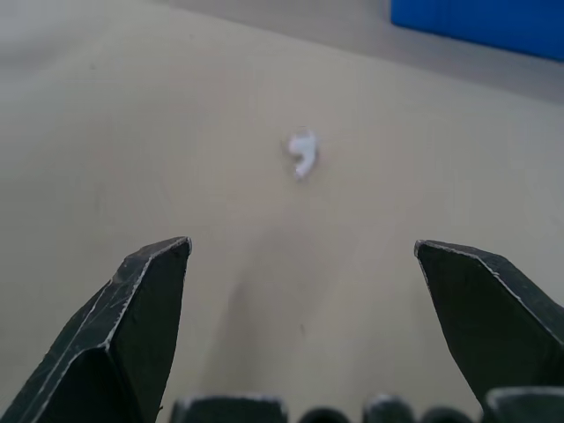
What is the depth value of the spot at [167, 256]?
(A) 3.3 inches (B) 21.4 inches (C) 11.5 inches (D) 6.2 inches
A

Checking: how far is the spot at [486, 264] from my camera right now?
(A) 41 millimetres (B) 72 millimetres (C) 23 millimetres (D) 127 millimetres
B

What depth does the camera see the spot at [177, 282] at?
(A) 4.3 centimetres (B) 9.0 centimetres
B

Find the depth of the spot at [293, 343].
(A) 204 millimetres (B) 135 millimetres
B

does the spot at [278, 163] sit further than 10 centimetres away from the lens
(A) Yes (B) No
A

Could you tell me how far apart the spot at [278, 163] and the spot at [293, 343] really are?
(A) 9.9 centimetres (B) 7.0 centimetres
A

